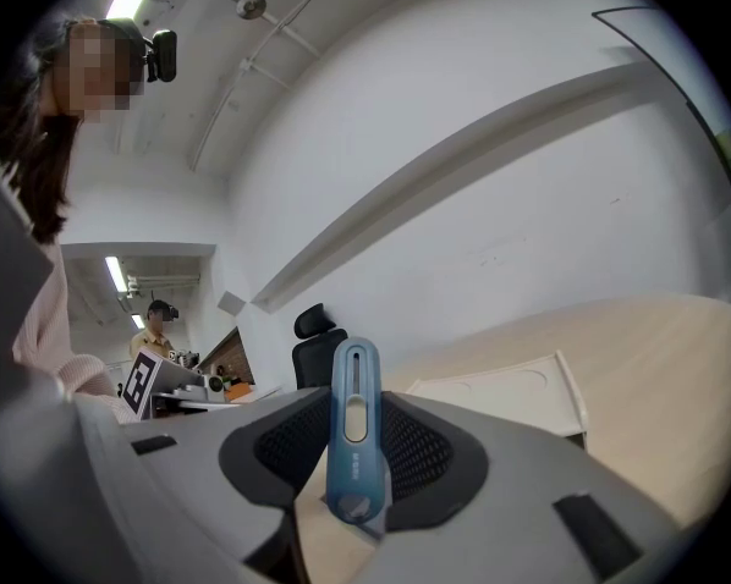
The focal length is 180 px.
the blue utility knife at (352, 433) depth from viewpoint: 4 inches
the spot at pixel (248, 319) camera distance: 57 inches
estimated depth of the spot at pixel (227, 210): 63 inches
nearer the camera, the spot at pixel (346, 231) or the spot at pixel (351, 411): the spot at pixel (351, 411)
camera depth of the spot at pixel (300, 323): 46 inches
